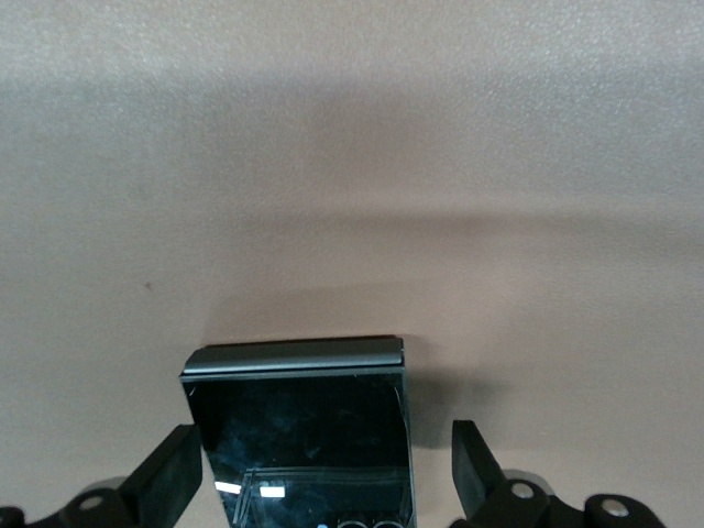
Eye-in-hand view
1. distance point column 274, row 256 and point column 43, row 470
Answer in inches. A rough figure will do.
6
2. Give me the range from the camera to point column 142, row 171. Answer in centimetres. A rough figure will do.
12
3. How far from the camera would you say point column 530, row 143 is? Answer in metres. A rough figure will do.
0.11
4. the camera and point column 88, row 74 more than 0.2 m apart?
No
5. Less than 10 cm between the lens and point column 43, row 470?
No
